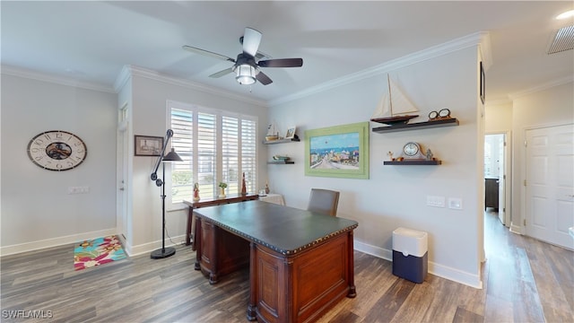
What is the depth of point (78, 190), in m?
3.943
